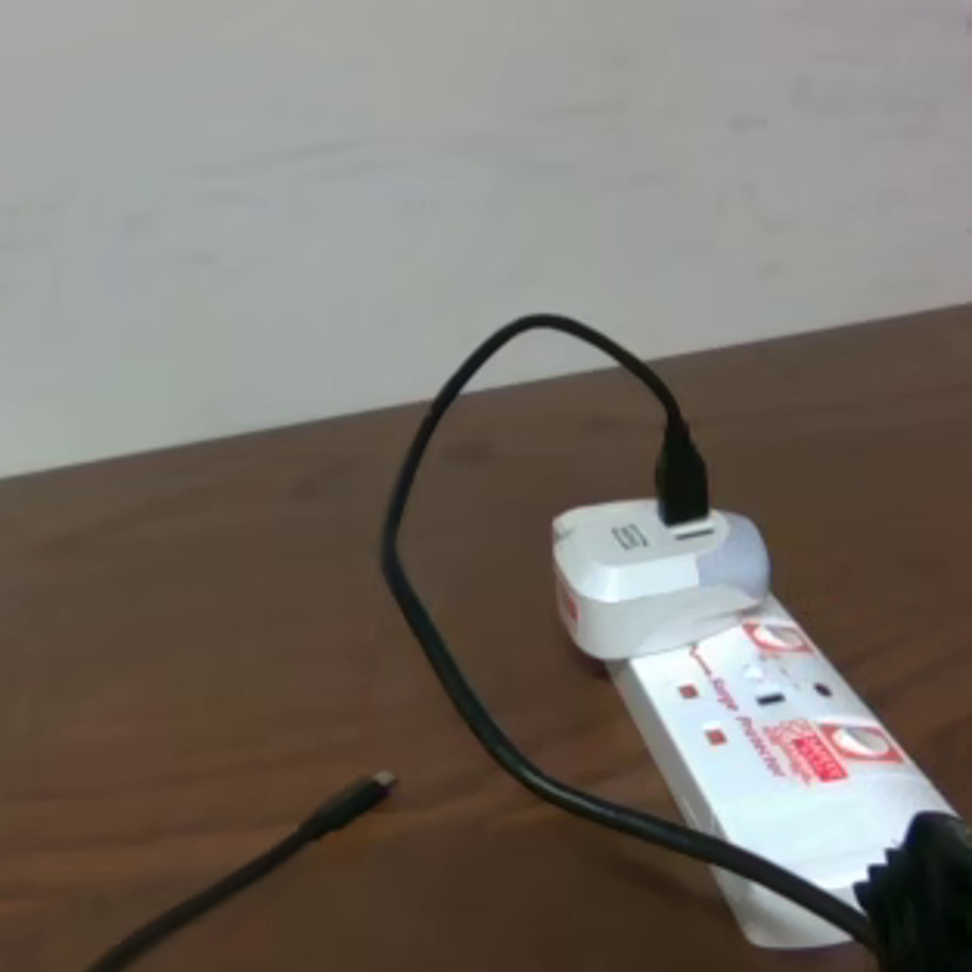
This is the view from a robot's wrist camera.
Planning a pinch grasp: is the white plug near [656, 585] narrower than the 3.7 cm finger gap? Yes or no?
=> No
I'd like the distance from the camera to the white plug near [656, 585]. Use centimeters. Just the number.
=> 33.0
